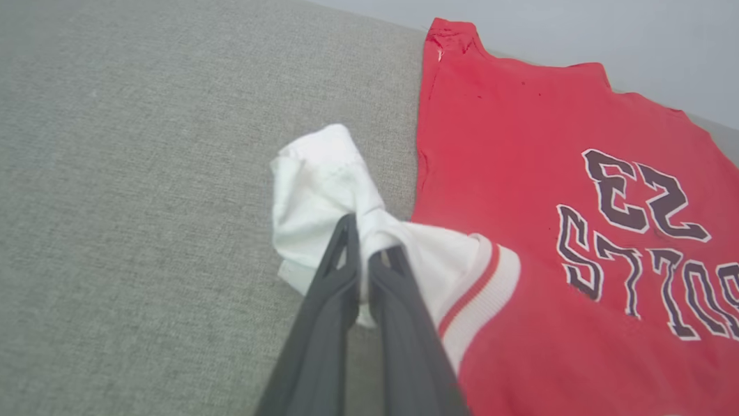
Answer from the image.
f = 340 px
Where along the depth axis is the bunched white sleeve seen at [322, 182], counting from the camera? Tell me briefly.

The depth is 10.3 cm.

As seen in the photo, which lies farther from the camera: the spot at [596, 17] or the spot at [141, 19]? Tell me briefly.

The spot at [596, 17] is farther.

How much distance separates the camera from the spot at [407, 150]? Tell me briefly.

Roughly 23.3 cm from the viewpoint.

What's the camera depth reading for the spot at [526, 104]? Tell me briefly.

It's 30.7 cm away.

Find the distance between the spot at [484, 160] and the camera. Tell me briefly.

It's about 24.2 cm away.

From this vantage point, how far off is the spot at [572, 354]? Tell me briefly.

The camera is 15.7 cm from the spot at [572, 354].

Tell me the distance between the camera and the spot at [534, 130]. Tell me briefly.

Looks like 28.0 cm.

